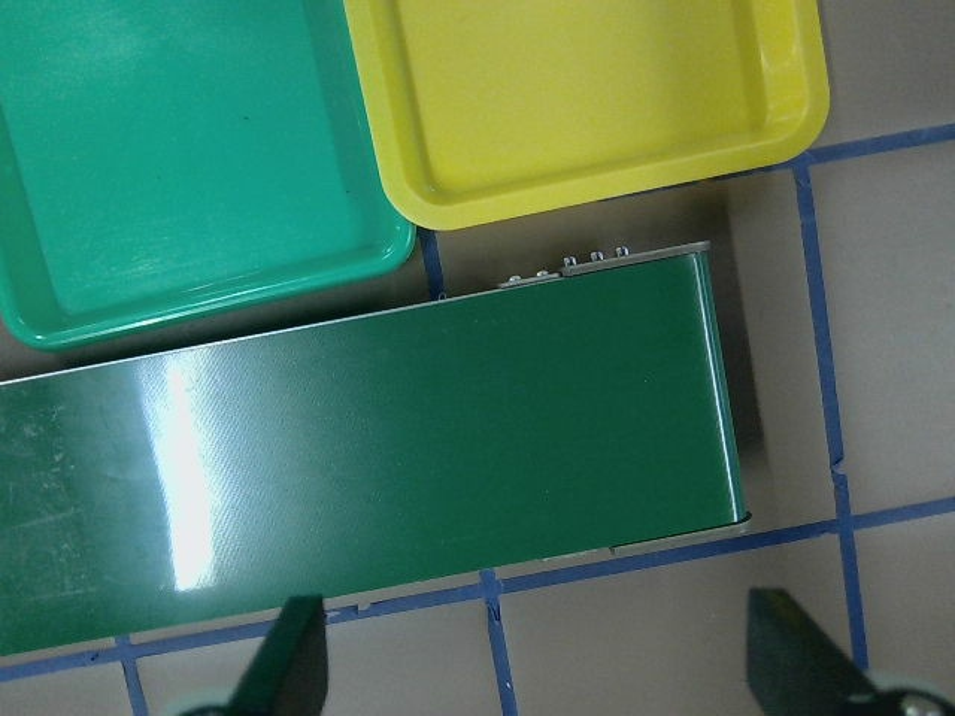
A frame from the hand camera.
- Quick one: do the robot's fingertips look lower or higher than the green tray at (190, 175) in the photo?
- lower
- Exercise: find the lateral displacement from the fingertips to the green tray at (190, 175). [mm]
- left 190 mm
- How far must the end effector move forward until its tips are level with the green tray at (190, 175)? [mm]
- 280 mm
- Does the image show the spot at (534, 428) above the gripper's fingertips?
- yes
